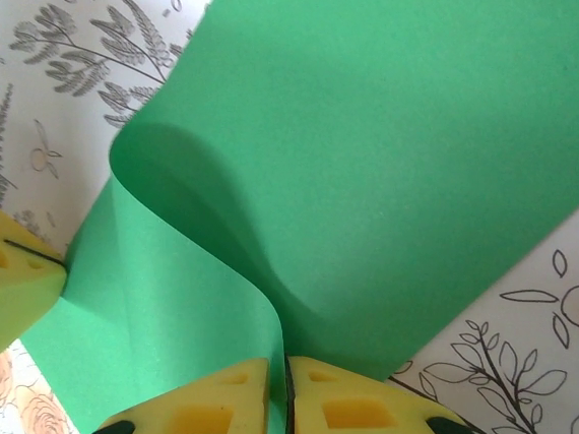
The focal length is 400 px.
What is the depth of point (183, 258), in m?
0.11
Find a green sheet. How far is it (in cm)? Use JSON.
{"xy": [352, 149], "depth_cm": 9.0}
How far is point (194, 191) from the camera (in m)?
0.11
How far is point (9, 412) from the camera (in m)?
0.16
